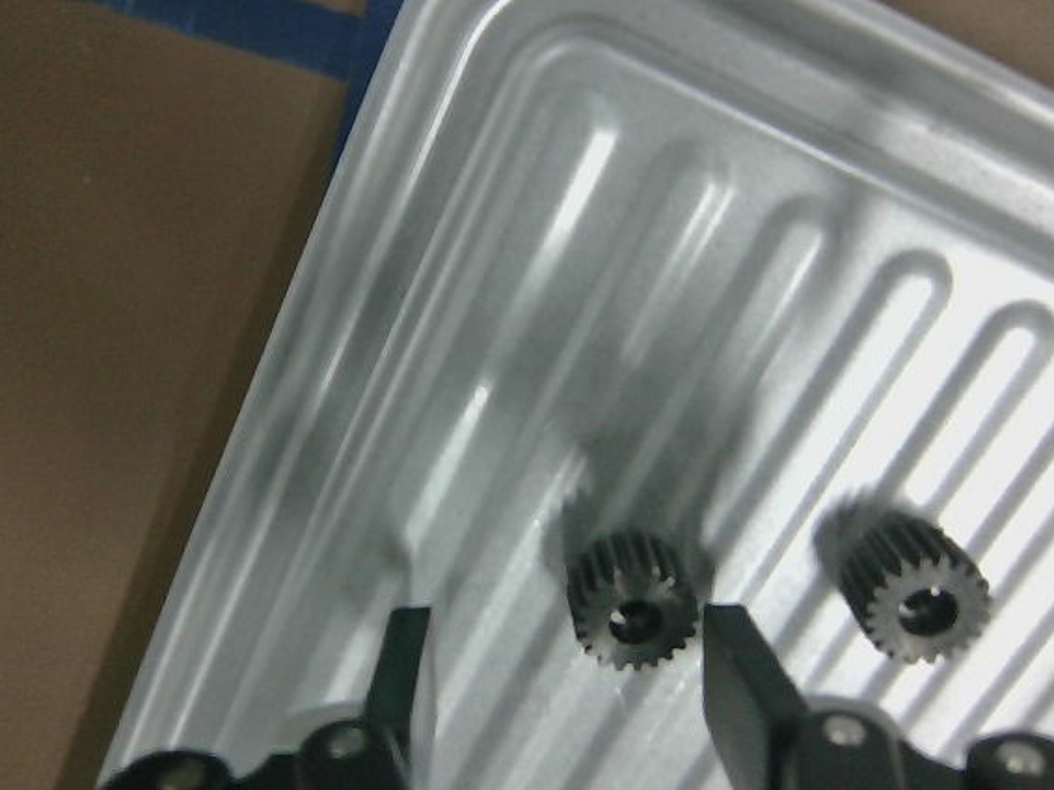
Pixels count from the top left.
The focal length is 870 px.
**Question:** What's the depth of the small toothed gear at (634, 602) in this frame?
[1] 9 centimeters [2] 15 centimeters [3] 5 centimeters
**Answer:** 2

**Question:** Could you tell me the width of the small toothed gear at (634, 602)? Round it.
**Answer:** 2 centimeters

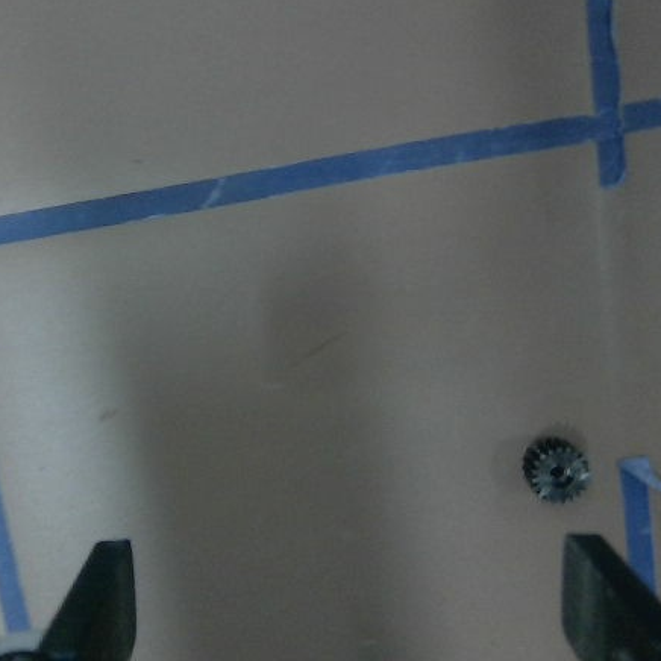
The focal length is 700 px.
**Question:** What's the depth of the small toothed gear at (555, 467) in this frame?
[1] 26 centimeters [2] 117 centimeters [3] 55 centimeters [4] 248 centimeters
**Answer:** 1

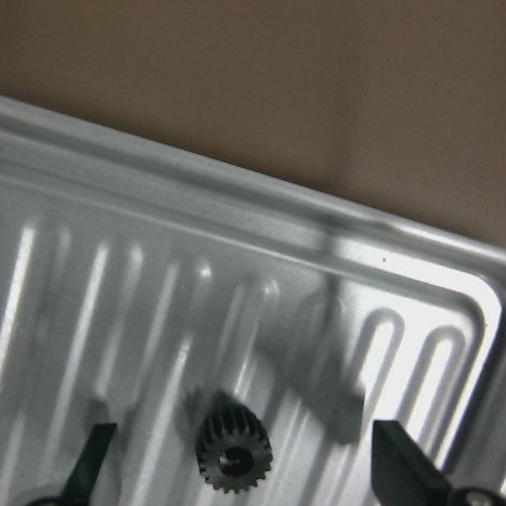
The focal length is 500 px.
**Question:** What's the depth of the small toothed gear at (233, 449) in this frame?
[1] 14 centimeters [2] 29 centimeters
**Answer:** 1

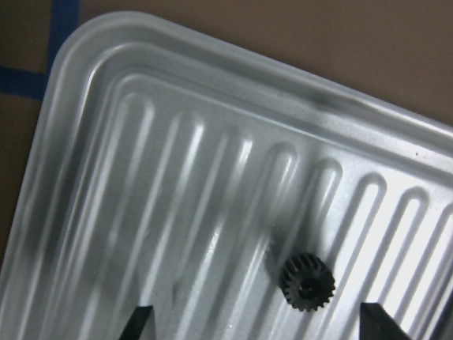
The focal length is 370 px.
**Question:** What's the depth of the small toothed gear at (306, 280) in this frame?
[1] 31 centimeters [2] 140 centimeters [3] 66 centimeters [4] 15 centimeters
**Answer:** 4

